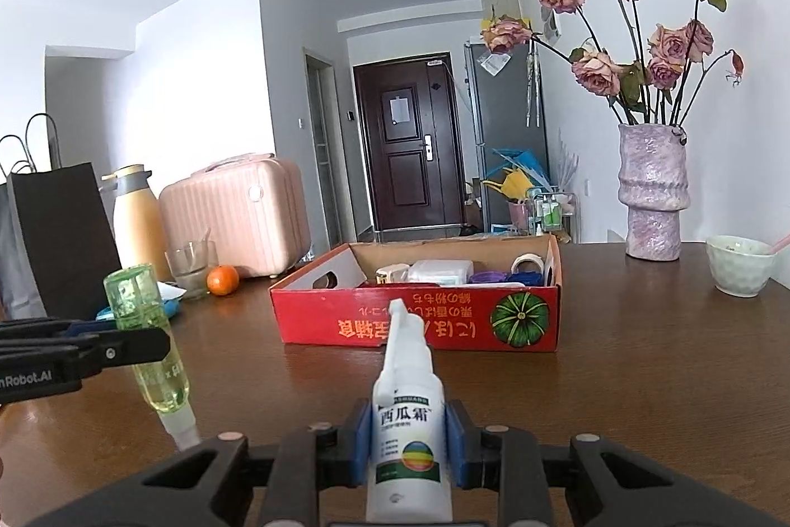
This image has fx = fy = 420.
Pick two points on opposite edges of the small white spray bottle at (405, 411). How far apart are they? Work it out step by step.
Real span ≈ 2.2 cm
Edges: (373, 411), (444, 411)
Span in pixels = 444 - 373 = 71 px
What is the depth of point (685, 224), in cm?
87.2
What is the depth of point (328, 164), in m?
4.124
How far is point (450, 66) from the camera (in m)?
4.315
